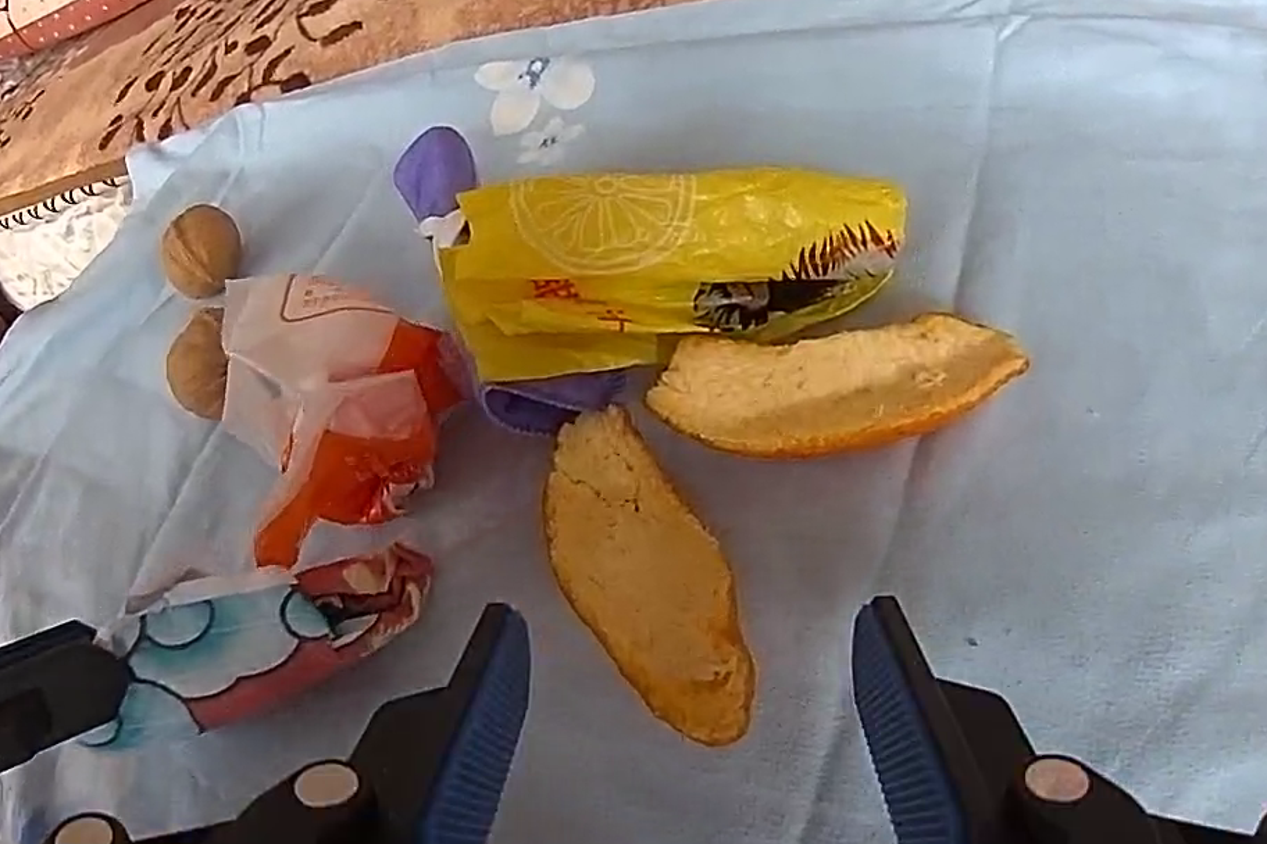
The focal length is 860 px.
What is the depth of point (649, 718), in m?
0.144
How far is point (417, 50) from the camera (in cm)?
35.7
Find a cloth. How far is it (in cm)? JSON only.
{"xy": [1262, 540], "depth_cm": 12.6}
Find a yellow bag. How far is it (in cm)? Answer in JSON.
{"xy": [575, 271], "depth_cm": 15.4}
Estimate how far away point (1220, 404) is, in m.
0.144
